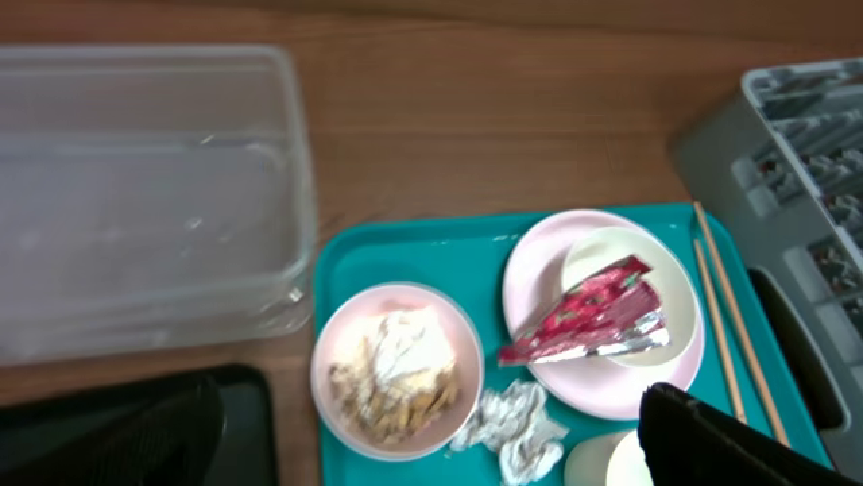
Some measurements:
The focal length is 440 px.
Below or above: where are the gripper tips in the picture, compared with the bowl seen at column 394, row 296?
Below.

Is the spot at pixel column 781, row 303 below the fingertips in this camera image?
No.

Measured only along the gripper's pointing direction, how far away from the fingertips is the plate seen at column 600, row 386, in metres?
Approximately 0.208 metres.

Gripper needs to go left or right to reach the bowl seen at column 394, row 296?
Left.

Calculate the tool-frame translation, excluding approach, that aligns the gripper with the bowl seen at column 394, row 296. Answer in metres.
Left: 0.030 metres, down: 0.112 metres.

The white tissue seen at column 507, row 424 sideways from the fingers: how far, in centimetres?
Right: 5.6 centimetres.

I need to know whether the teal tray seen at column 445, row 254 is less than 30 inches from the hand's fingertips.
Yes.

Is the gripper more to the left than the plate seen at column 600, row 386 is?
Yes.

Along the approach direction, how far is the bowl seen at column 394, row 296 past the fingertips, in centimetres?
Approximately 21.5 centimetres.

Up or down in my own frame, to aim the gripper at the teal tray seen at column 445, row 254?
Down.

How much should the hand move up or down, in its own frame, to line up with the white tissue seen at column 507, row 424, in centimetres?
Down: 19.1 centimetres.

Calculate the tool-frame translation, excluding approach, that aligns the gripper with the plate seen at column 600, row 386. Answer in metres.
Right: 0.142 metres, down: 0.198 metres.

